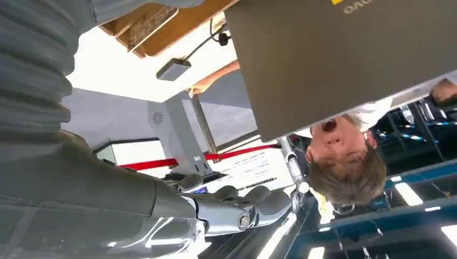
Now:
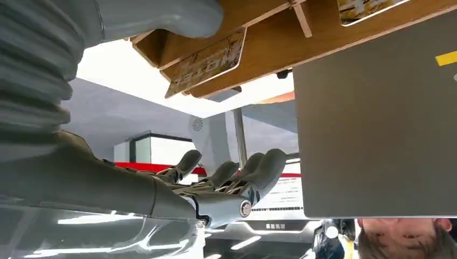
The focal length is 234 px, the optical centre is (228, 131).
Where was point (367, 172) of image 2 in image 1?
[299, 95]
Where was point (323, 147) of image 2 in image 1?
[265, 86]
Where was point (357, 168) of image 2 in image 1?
[292, 95]
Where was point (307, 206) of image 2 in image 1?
[262, 134]
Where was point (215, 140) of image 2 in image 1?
[179, 129]
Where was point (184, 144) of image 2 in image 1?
[149, 144]
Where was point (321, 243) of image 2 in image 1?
[299, 203]
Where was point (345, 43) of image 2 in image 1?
out of view
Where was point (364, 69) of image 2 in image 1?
[284, 19]
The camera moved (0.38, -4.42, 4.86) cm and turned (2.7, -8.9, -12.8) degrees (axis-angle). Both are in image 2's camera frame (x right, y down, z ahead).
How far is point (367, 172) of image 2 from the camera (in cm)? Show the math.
In image 1: (299, 95)
Lens distortion: small
Without the rotation = (299, 95) rotated by (-2.7, 8.9, 12.8) degrees = (346, 126)
Shift in y = 126 - 172 = -46 px
Pixels from centre = 126 - 131 = -5 px
Depth = (focal length × move down - pixels from centre × move ahead) / shift = (234 × (-4.42) - (-5) × 4.86) / (-46) = (-1034.28 - (-24.3)) / (-46) = -1009.98 / (-46) = 22.0 cm
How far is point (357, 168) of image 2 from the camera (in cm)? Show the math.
In image 1: (292, 95)
Lens distortion: small
Without the rotation = (292, 95) rotated by (-2.7, 8.9, 12.8) degrees = (338, 124)
Shift in y = 124 - 168 = -44 px
Pixels from centre = 124 - 131 = -7 px
Depth = (focal length × move down - pixels from centre × move ahead) / shift = (234 × (-4.42) - (-7) × 4.86) / (-44) = (-1034.28 - (-34.02)) / (-44) = -1000.26 / (-44) = 22.7 cm
